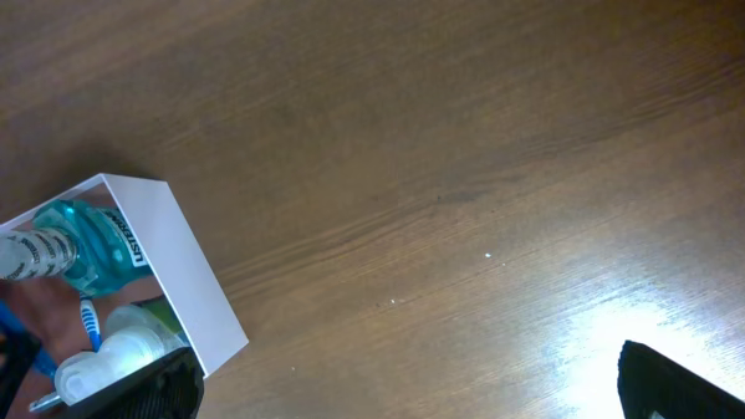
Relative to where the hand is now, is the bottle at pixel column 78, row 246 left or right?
Aligning the TCP with the bottle at pixel column 78, row 246 requires a shift to the left.
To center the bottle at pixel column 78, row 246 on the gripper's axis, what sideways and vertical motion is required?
To line the gripper up with the bottle at pixel column 78, row 246 in its own frame, it should move 0.225 metres to the left and 0.062 metres down.
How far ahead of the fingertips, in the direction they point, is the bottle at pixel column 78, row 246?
For the fingertips to be even with the bottle at pixel column 78, row 246, the arm must advance 0.178 metres.
